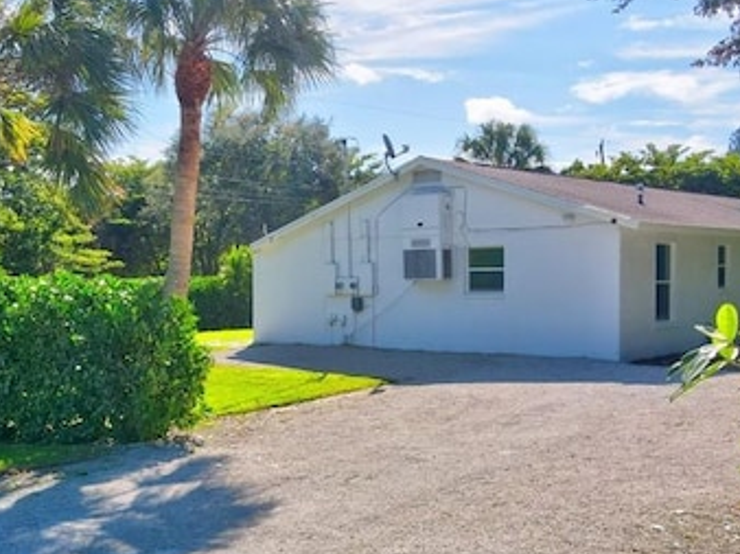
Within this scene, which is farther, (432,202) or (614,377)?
(432,202)

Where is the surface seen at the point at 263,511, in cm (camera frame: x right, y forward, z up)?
(-83, 766, -183)

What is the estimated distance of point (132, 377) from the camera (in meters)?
10.8

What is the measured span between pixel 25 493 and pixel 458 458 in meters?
4.00

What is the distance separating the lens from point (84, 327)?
35.2 ft

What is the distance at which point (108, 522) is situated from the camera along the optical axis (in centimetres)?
736

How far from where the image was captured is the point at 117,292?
11040mm

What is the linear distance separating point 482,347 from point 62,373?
34.5 feet

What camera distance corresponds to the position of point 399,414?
12254 millimetres

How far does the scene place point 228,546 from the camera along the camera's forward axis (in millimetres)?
6655

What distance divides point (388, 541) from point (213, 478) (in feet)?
9.16

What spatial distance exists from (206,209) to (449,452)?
40896 mm

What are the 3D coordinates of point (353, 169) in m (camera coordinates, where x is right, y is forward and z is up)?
(-0.91, 51.86, 5.47)

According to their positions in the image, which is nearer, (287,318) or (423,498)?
(423,498)

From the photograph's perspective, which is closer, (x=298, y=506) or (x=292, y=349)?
(x=298, y=506)

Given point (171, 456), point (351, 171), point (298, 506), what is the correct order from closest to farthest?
point (298, 506), point (171, 456), point (351, 171)

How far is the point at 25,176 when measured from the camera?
3262cm

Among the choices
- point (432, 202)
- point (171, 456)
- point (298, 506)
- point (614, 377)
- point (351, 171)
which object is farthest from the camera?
point (351, 171)

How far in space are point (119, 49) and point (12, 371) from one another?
12.8ft

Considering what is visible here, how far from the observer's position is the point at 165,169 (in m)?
47.0

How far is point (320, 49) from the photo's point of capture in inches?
559

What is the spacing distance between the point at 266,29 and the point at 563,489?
27.6ft

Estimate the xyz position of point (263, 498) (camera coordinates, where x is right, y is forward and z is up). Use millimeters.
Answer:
(-877, 8115, -1831)
